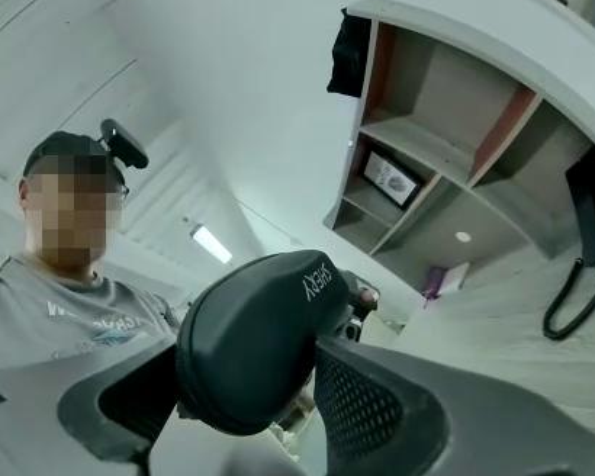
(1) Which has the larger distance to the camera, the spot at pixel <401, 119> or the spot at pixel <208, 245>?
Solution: spot at pixel <208, 245>
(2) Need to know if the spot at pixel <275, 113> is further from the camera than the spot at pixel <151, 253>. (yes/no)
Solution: no
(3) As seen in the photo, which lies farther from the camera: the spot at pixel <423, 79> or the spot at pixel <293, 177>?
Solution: spot at pixel <293, 177>
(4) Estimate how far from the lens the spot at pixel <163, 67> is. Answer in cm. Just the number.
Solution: 93.8
